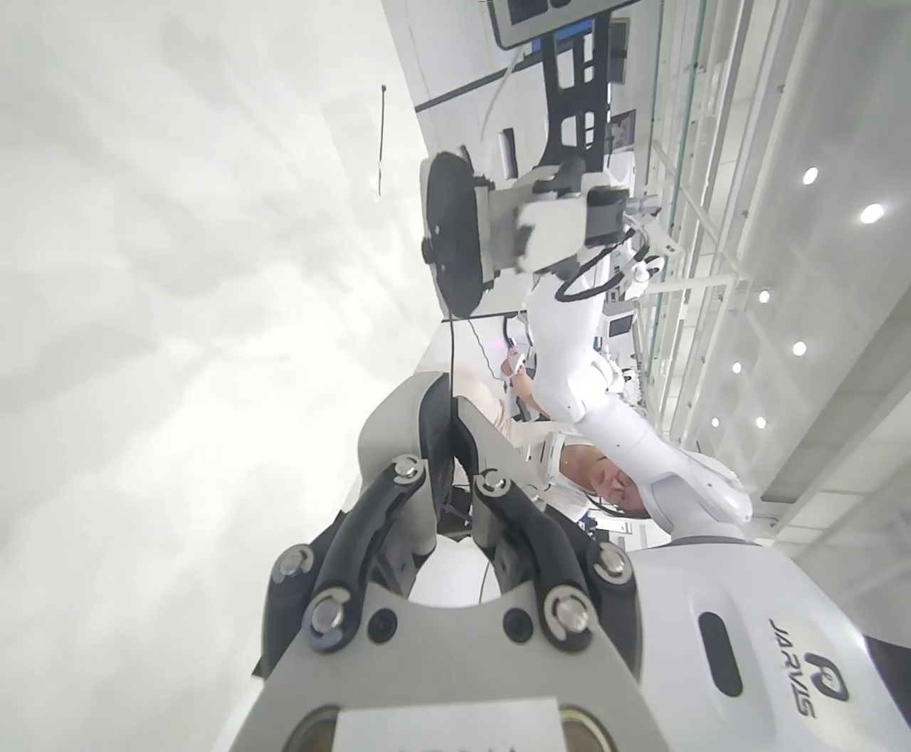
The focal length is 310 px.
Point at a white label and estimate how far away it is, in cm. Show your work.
Position in the image: (514, 724)
Opposite edges: (336, 724), (560, 724)
Size in the image = 560 - 336 = 224 px
Actual size ~ 3.2 cm
Depth = focal length * actual size / size in the image = 310 * 3.2 / 224 = 4.4 cm
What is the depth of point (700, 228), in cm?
401.0
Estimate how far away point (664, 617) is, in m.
0.354
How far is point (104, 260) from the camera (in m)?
0.175
